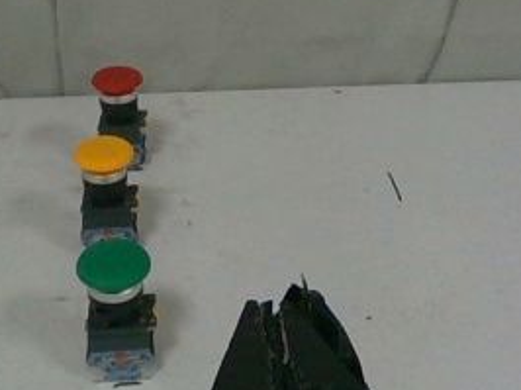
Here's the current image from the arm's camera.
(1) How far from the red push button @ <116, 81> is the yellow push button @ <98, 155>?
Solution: 10.9 centimetres
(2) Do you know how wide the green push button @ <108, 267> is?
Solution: 3.7 centimetres
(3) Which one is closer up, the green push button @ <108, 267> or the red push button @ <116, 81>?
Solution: the green push button
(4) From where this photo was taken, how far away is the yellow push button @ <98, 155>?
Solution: 48.8 centimetres
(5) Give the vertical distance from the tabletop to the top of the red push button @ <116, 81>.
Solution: 7.6 centimetres
